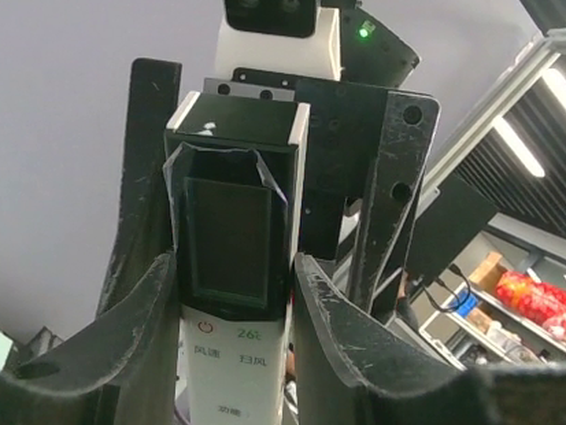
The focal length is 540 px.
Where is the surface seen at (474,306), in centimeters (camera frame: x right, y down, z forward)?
(155.3, 75.9, 451.3)

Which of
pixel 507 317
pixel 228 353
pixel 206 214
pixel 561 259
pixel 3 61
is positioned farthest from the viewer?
pixel 561 259

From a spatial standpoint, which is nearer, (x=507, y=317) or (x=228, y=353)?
(x=228, y=353)

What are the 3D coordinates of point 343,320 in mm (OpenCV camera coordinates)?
(10, 19, 97)

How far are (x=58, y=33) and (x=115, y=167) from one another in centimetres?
20.4

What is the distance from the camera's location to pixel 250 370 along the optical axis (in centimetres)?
15.9

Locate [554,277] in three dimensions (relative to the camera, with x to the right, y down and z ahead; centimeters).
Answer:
(231.9, 55.2, 477.7)

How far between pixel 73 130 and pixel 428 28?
0.579 meters

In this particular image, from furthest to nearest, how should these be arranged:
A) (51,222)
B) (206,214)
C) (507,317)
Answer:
(507,317) > (51,222) > (206,214)

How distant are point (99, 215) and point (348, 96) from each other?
0.634 meters

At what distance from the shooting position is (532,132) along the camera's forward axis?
3965 mm

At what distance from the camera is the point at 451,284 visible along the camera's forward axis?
4.799m

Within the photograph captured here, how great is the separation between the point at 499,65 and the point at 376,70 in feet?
2.388

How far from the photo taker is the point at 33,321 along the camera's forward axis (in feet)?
2.634

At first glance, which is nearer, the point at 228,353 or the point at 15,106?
the point at 228,353

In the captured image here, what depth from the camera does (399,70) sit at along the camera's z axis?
1.000 feet

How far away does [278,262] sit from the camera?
0.431 ft

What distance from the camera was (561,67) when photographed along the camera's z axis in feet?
10.114

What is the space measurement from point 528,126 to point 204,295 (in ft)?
13.925

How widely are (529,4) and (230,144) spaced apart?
318.2 cm

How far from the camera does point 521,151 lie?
419.6 cm

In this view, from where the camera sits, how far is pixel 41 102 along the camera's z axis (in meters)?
0.715
